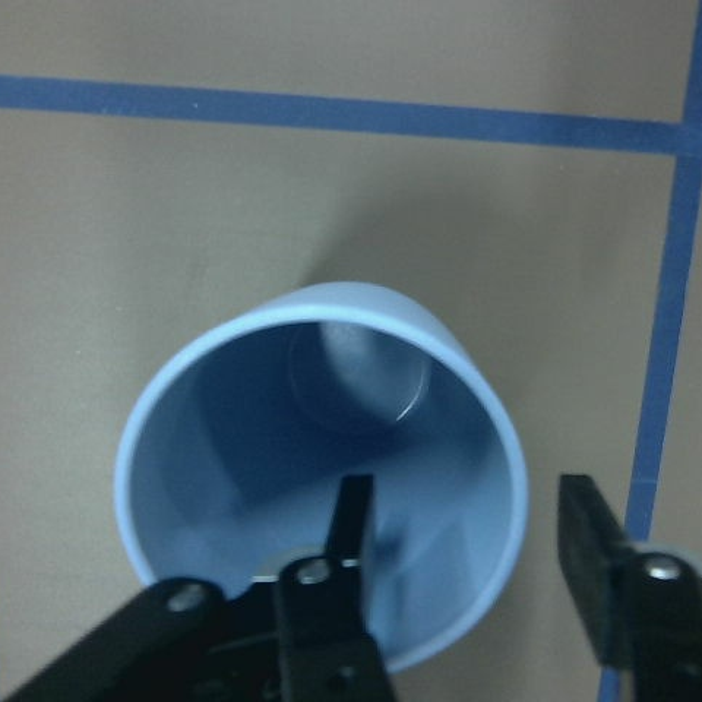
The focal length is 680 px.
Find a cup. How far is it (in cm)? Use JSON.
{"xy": [335, 380], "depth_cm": 22.7}
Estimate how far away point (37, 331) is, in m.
0.23
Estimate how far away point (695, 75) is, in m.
0.22
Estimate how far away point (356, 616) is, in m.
0.10
